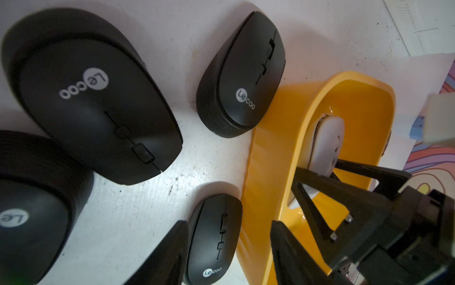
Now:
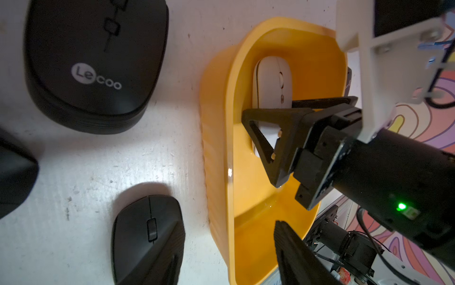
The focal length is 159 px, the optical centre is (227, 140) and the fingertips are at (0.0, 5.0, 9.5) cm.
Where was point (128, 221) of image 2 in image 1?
[209, 210]
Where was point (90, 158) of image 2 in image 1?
[199, 151]
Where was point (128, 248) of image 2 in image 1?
[204, 233]
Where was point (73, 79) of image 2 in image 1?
[235, 97]
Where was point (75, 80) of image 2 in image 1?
[235, 98]
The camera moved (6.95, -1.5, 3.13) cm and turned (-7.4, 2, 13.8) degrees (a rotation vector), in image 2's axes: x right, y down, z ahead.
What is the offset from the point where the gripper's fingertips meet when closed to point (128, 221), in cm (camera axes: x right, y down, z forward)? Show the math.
In image 1: (209, 210)
Lens distortion: small
With the camera's turn undone = (209, 210) rotated by (7.4, -2, -13.8) degrees = (218, 190)
Parallax in x = 218 − 128 = 90 px
Pixels from centre = 218 − 227 = -9 px
Depth = (focal length × move right − pixels from centre × move ahead) / parallax = (159 × 6.95 − (-9) × 3.13) / 90 = (1105.05 − (-28.17)) / 90 = 1133.22 / 90 = 12.6 cm
Right of the camera ≈ -7.9 cm
Down from the camera ≈ 6.1 cm
From the fingertips = (right, down, depth) − fingertips = (-7.9, 6.1, 12.6) − (0.0, 5.0, 9.5) = (-7.9, 1.1, 3.1) cm
Would closing now pinch that exact spot? no
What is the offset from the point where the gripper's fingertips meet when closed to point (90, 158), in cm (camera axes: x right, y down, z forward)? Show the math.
In image 1: (199, 151)
Lens distortion: small
With the camera's turn undone = (199, 151) rotated by (7.4, -2, -13.8) degrees = (194, 138)
Parallax in x = 194 − 90 = 104 px
Pixels from centre = 194 − 227 = -33 px
Depth = (focal length × move right − pixels from centre × move ahead) / parallax = (159 × 6.95 − (-33) × 3.13) / 104 = (1105.05 − (-103.29)) / 104 = 1208.34 / 104 = 11.6 cm
Right of the camera = (x − centre x) × depth / focal length = (90 − 227) × 11.6 / 159 = -10.0 cm
Down from the camera = (y − centre y) × depth / focal length = (158 − 140) × 11.6 / 159 = 1.3 cm
From the fingertips = (right, down, depth) − fingertips = (-10.0, 1.3, 11.6) − (0.0, 5.0, 9.5) = (-10.0, -3.7, 2.1) cm
Would closing now pinch that exact spot? no
